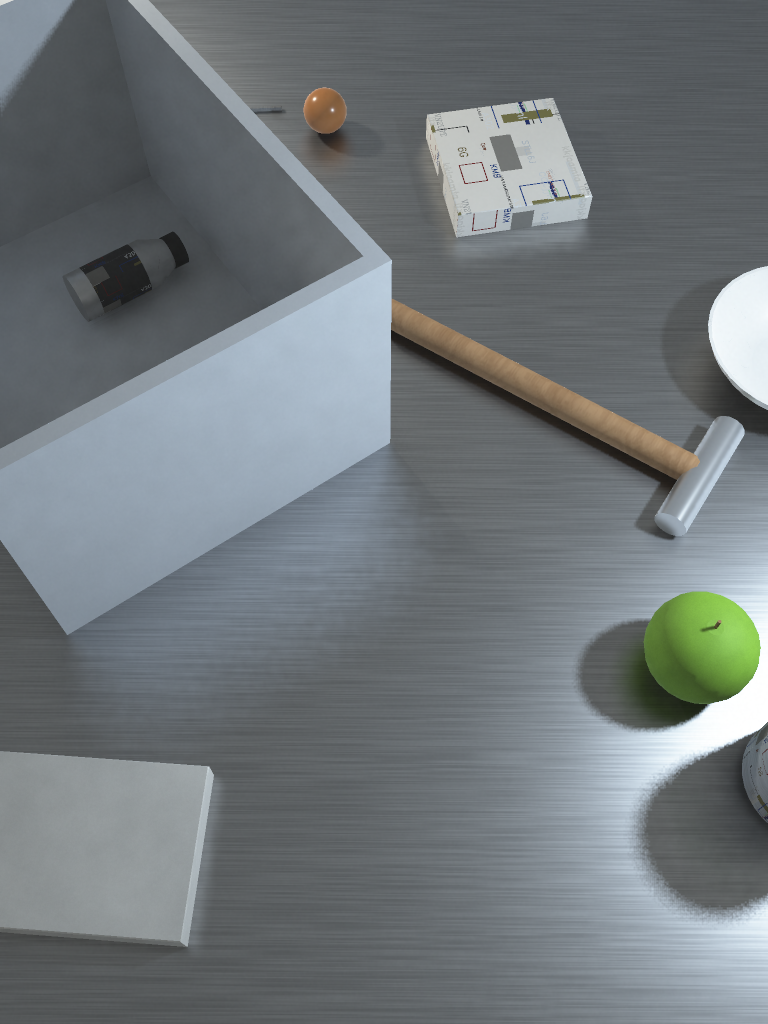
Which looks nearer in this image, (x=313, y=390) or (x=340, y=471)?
(x=313, y=390)

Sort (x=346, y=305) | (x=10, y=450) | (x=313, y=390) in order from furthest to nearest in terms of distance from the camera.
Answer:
(x=313, y=390) > (x=346, y=305) > (x=10, y=450)

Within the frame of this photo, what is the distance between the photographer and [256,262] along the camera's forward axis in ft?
2.88

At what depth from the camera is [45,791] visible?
704 millimetres

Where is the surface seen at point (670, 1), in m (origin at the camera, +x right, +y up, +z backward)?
(0.318, 0.566, -1.150)

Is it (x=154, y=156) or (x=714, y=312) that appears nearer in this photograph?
(x=714, y=312)

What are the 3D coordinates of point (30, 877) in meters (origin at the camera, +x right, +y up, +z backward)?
(-0.231, -0.239, -0.677)

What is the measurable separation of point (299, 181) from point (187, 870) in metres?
0.47

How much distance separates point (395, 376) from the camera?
902 mm

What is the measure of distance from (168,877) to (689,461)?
19.68 inches

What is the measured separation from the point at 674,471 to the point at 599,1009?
1.320 feet

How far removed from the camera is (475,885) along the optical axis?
27.48 inches

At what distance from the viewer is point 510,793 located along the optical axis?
2.388 ft

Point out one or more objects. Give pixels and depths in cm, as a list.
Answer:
- hammer (589, 417): 85.4 cm
- bottle (124, 274): 90.4 cm

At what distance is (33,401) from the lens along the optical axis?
0.89 m

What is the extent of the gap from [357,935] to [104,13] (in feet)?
2.45

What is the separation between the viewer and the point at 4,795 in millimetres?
703

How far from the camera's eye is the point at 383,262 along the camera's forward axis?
676 millimetres
